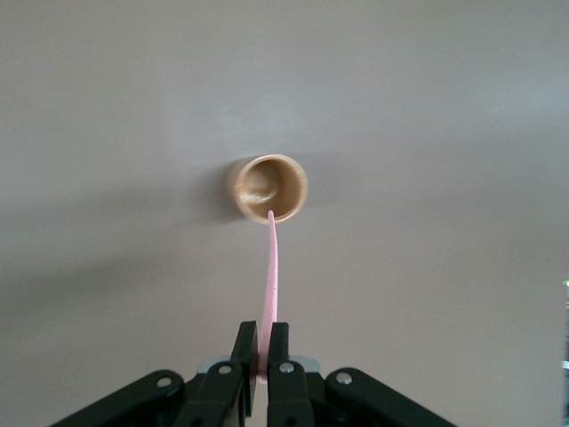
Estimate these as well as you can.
Operator: Compute the depth of the surface at [394, 199] in camera coordinates.
Robot: 57.7cm
Operator: How far off is the surface at [375, 28] from whoever took this picture?
Robot: 51.8cm
Operator: Checking: how far is the surface at [347, 76] from my camera right now?
Robot: 51.9cm
Operator: In this picture, how far from the camera is the surface at [436, 160]?
Robot: 58.4cm
Operator: How far back from the lens is the surface at [477, 129]?
Robot: 59.5cm
Operator: Say the depth of the surface at [536, 167].
Robot: 64.2cm
Operator: Could you work out the distance between the surface at [516, 56] and the surface at [536, 167]?
Robot: 20.6cm
